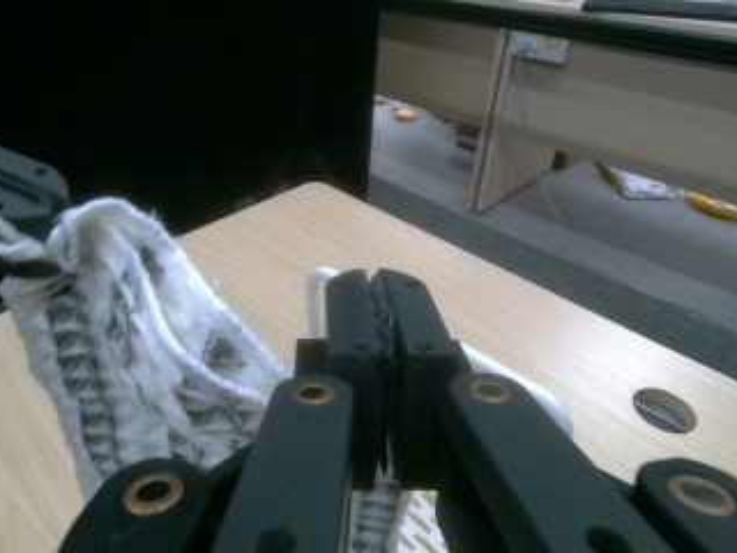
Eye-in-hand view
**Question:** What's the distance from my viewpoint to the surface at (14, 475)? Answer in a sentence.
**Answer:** That's 0.367 m.

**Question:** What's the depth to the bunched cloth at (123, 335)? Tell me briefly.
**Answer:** Depth: 0.118 m.

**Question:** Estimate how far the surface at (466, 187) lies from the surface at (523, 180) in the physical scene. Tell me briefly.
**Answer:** Roughly 0.223 m in a straight line.

